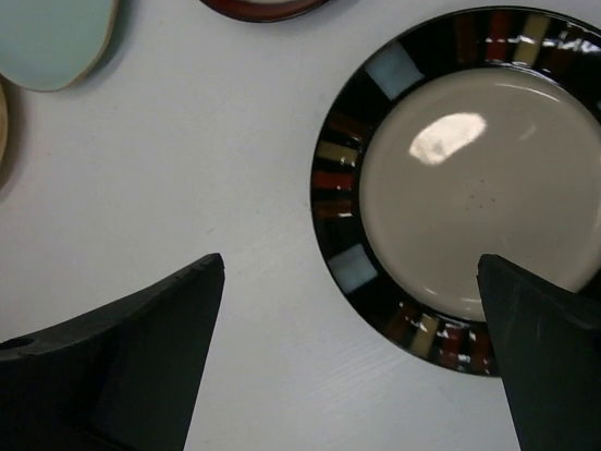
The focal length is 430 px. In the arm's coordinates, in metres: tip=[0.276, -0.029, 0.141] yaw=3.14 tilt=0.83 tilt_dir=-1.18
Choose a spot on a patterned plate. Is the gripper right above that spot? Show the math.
Patterned plate: pixel (546, 44)
Where the gripper would land: (436, 218)
Gap right in the image ≈ 0.065 m
Gap up in the image ≈ 0.102 m
Image right, in the arm's axes = (cos(yaw), sin(yaw)) = (cos(3.14), sin(3.14)) = (-1.000, 0.002)
Image up, in the arm's axes = (-sin(yaw), cos(yaw)) = (-0.002, -1.000)
Move = gap right * image right + gap up * image up = 0.065 * (-1.000, 0.002) + 0.102 * (-0.002, -1.000) = (-0.065, -0.102) m
Goal = tip + move = (0.276, -0.029) + (-0.065, -0.102) = (0.211, -0.131) m
Length of the move = sqrt((-0.065)^2 + (-0.102)^2) = 0.121 m
Lined up (within 0.02 m)? 0.121 >= 0.02, so no
